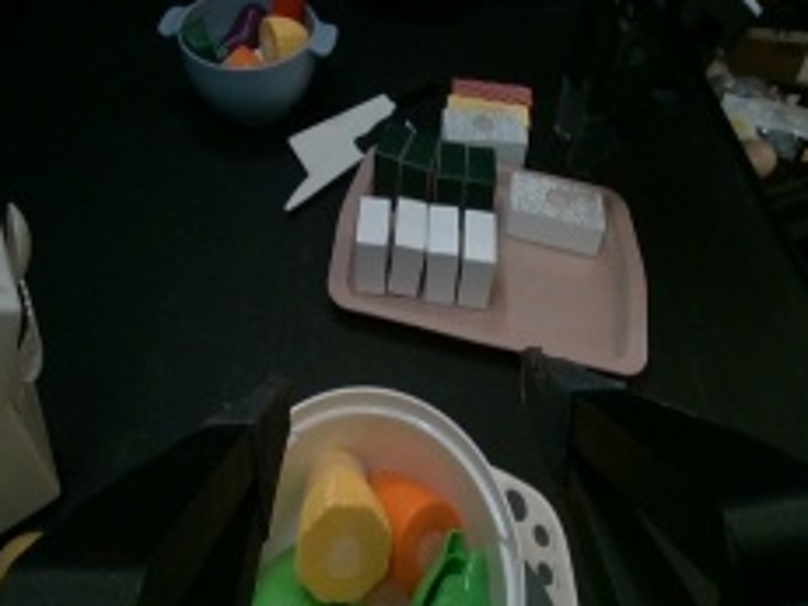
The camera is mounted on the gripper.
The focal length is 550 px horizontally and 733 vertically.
Give me a length estimate for the plain rice block at pixel (x=554, y=211). Use centimetres. -> Approximately 7.7 cm.
camera to the plain rice block at pixel (x=554, y=211) distance pls
Use centimetres. -> Approximately 44.7 cm.
